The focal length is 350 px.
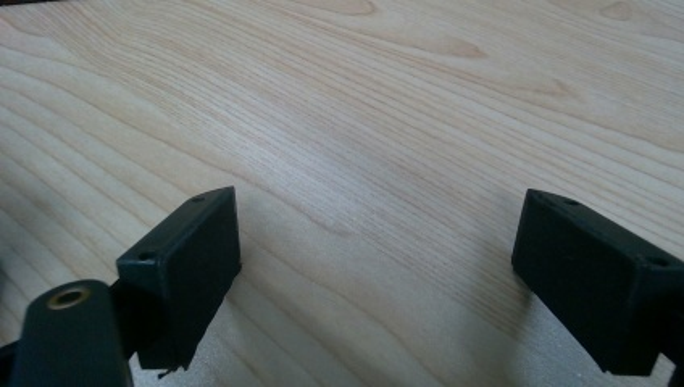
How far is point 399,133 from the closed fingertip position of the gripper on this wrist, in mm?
31

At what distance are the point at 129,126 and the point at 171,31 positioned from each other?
0.166 ft

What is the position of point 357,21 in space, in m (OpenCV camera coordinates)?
(0.007, -0.073, 0.150)

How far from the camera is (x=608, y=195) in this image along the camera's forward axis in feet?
0.362

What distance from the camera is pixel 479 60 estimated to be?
13.8 centimetres

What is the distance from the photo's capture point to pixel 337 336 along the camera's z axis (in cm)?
9.2

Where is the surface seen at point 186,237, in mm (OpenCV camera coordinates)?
(-28, 8, 62)

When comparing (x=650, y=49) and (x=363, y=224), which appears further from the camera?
(x=650, y=49)

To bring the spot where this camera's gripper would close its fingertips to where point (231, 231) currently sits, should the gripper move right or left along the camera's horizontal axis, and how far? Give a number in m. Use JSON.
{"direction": "left", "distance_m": 0.035}

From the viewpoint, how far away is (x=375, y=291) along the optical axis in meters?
0.097

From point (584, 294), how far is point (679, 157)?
3.44 inches

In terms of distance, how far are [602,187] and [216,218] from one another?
0.117 metres

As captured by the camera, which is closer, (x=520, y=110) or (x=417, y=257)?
(x=417, y=257)

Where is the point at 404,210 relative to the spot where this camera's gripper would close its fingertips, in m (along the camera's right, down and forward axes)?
(0.010, -0.001, -0.004)

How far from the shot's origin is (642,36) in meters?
0.144

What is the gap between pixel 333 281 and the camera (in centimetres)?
9.9

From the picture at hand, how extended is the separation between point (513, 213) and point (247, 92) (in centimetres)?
10.1

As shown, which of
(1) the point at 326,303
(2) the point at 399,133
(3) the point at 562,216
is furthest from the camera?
(2) the point at 399,133

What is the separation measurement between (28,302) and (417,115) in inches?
5.14

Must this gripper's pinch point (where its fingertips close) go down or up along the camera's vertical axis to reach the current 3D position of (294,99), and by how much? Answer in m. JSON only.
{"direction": "up", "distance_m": 0.041}

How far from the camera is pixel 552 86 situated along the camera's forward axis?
0.433 ft

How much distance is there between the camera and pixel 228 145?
120 millimetres

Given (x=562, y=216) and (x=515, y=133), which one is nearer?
(x=562, y=216)

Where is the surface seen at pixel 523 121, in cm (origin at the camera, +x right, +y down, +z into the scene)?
(6.5, -2.5, 12.4)

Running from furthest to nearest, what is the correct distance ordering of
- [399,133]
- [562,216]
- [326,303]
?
1. [399,133]
2. [326,303]
3. [562,216]

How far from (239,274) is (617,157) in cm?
12.8

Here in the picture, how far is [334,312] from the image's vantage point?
0.310 ft
